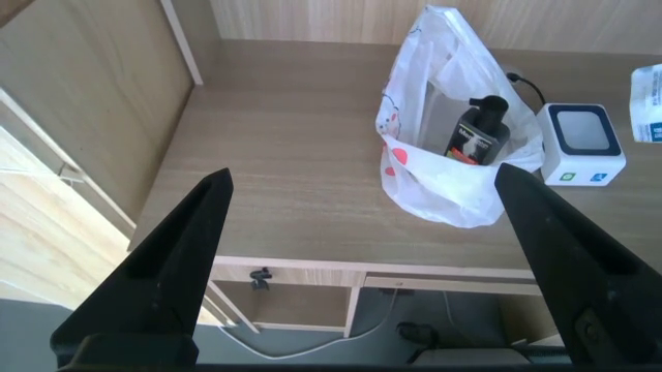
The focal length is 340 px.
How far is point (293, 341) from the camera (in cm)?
104.5
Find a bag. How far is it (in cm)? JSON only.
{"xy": [447, 71], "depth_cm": 57.7}
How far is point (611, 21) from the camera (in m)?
0.62
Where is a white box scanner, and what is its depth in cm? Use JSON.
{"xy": [584, 156], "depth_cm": 46.3}
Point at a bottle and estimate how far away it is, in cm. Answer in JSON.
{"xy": [481, 134], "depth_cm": 42.9}
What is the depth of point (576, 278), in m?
0.09
